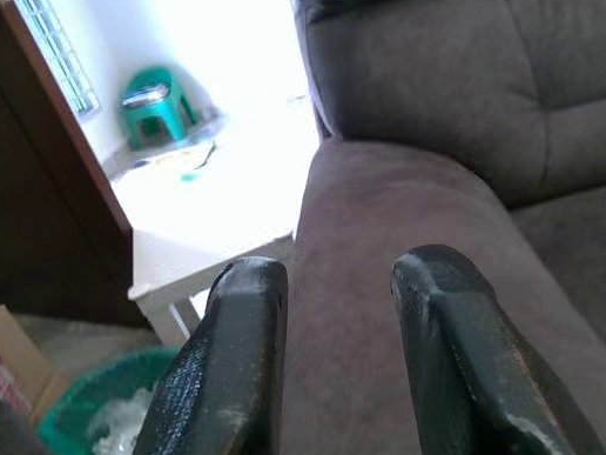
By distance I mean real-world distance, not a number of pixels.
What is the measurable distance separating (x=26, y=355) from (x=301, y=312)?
0.71 m

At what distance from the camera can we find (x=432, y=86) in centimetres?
65.2

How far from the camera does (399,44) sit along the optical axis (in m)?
0.66

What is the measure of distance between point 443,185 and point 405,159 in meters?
0.08

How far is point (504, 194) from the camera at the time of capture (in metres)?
0.69

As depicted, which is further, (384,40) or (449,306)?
(384,40)

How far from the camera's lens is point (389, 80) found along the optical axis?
0.66m

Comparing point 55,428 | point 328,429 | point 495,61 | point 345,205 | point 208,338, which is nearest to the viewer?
point 208,338

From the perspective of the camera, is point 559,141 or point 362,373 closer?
point 362,373

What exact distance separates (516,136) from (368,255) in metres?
0.36

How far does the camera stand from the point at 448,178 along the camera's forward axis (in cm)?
60.8

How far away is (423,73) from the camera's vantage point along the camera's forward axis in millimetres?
652

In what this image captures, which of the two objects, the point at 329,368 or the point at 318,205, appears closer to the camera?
the point at 329,368

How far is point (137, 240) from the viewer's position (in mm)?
1087

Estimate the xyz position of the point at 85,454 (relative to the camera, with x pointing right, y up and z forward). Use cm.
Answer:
(-36.6, -38.0, 78.4)

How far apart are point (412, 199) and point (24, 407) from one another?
76.5 cm

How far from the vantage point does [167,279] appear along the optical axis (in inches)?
35.95

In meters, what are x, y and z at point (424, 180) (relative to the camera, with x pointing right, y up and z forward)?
(0.149, 0.058, 0.585)

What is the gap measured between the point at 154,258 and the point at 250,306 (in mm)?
970

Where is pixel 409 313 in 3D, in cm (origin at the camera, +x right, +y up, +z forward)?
(2.0, -1.6, 9.0)

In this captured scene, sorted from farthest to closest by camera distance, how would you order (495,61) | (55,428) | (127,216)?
(127,216) → (55,428) → (495,61)

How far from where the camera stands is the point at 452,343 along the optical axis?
0.216 ft

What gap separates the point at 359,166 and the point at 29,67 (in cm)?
72.8
